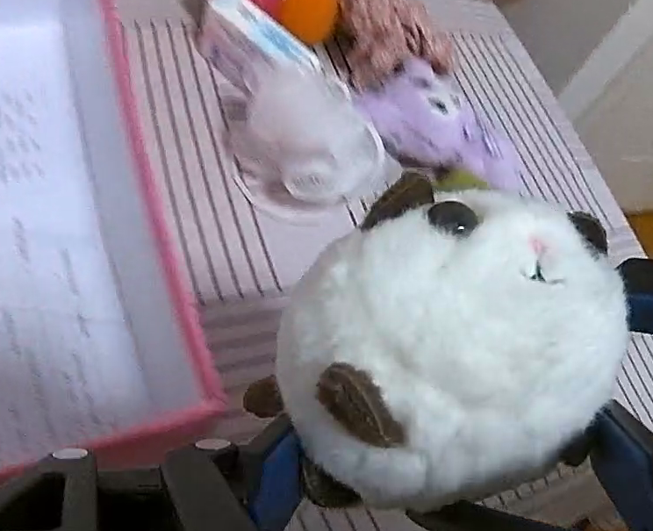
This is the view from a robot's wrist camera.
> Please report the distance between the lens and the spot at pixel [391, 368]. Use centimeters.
Close to 10.5 cm.
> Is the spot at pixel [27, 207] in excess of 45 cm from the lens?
Nope
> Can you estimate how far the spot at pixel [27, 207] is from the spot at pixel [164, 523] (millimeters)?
About 235 mm, straight-line.
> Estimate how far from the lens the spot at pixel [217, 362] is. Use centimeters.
The depth is 28.3 cm.
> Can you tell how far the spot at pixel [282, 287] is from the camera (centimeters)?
Somewhere near 31.3 cm.
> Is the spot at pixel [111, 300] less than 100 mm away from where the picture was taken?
Nope
